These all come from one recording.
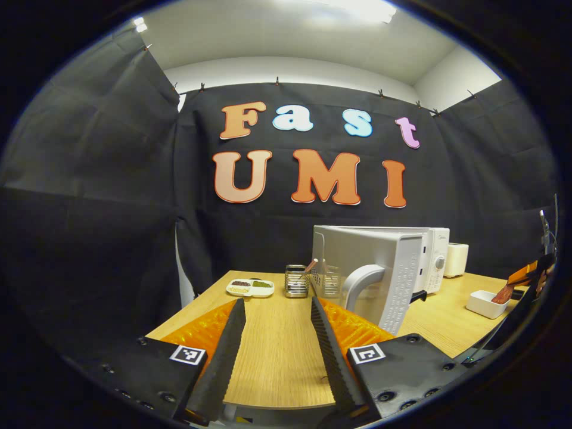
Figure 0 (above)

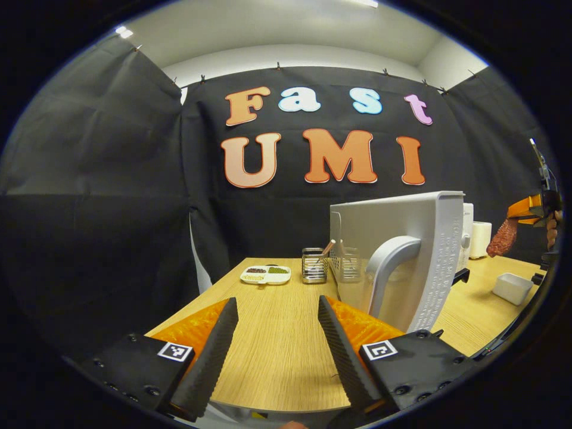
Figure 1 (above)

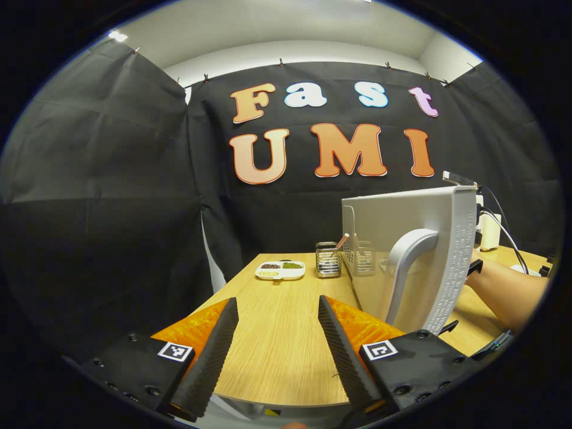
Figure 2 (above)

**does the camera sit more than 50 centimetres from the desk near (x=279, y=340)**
Nope

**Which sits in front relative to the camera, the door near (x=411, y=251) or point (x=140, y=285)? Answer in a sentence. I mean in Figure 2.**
Of the door near (x=411, y=251) and point (x=140, y=285), the shallower in depth is the door near (x=411, y=251).

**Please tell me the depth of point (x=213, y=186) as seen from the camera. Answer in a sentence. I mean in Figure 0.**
The z-distance from the camera to point (x=213, y=186) is 96.8 centimetres.

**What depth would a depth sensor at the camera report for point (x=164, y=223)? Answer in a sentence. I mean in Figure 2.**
Seen from the camera, point (x=164, y=223) lies at a depth of 70.5 centimetres.

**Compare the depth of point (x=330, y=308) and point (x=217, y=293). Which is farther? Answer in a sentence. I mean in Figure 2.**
As for point (x=330, y=308) and point (x=217, y=293), the farther away is point (x=217, y=293).

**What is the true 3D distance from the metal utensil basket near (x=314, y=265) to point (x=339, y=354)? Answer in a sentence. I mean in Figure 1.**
The distance from the metal utensil basket near (x=314, y=265) to point (x=339, y=354) is 50.7 centimetres.

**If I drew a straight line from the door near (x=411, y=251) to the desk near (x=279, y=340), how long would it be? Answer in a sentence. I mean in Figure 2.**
The actual distance between the door near (x=411, y=251) and the desk near (x=279, y=340) is close to 26.5 centimetres.

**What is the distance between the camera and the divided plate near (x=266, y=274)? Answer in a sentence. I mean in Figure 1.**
The divided plate near (x=266, y=274) is at a depth of 59.9 centimetres.

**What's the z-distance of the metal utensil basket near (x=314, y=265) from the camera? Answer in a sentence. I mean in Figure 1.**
Looking through the camera, the metal utensil basket near (x=314, y=265) is about 57.2 centimetres away.

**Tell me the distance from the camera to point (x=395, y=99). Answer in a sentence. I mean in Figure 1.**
The depth at point (x=395, y=99) is 81.4 centimetres.

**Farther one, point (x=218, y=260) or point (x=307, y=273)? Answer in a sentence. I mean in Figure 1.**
Comparing how far point (x=218, y=260) and point (x=307, y=273) are from the camera, the farther is point (x=218, y=260).

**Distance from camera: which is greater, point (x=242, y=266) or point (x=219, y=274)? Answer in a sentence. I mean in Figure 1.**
Of point (x=242, y=266) and point (x=219, y=274), the more remote from the camera is point (x=219, y=274).

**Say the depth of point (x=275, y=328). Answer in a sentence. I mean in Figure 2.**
From the lens, point (x=275, y=328) is about 29.6 centimetres away.

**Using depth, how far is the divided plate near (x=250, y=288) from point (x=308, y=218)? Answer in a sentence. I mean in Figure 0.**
Measured in 3D, the distance from the divided plate near (x=250, y=288) to point (x=308, y=218) is 48.7 centimetres.

